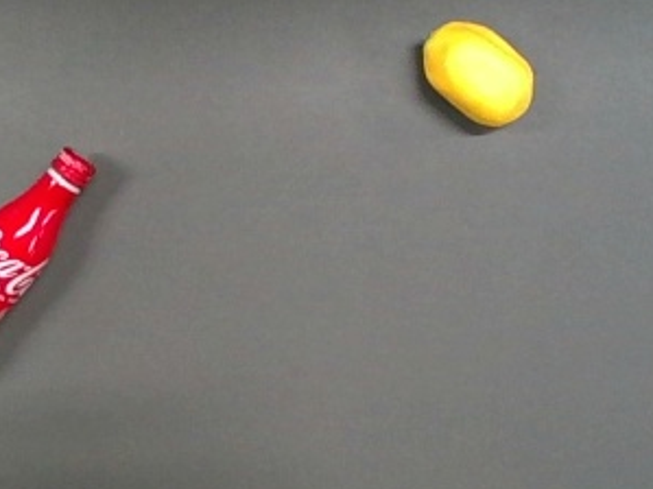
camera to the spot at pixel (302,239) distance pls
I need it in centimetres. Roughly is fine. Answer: 62 cm
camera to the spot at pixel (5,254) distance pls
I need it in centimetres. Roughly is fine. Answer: 56 cm
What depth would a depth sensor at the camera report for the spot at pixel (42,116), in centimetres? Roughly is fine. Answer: 59 cm
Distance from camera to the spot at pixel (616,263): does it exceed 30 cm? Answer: yes
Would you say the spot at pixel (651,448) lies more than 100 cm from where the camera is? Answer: no
